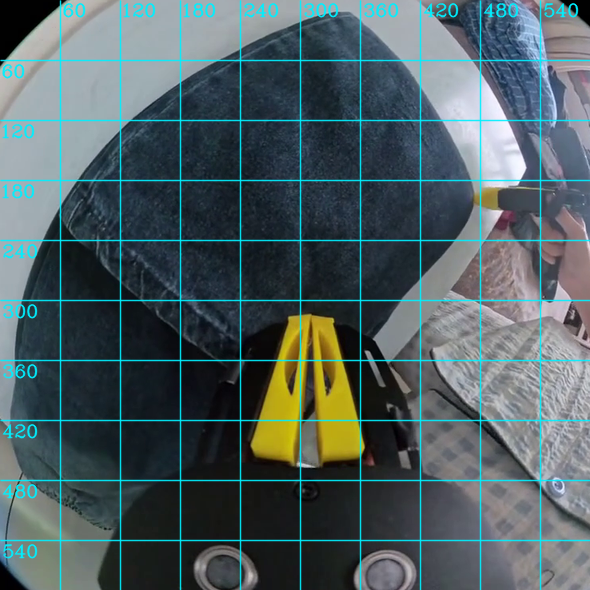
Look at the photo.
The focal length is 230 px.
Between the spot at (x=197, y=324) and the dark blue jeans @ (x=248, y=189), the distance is 0.09 meters.
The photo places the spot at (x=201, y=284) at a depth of 0.14 meters.
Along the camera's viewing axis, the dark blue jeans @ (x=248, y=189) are 0.14 meters out.
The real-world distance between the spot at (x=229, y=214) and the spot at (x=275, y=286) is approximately 0.06 meters.
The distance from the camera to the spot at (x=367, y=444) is 0.06 meters.
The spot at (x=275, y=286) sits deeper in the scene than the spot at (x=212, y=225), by 0.02 meters.
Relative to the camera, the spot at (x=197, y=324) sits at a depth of 0.14 meters.
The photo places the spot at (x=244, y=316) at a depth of 0.16 meters.
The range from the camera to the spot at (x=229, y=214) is 0.14 meters.
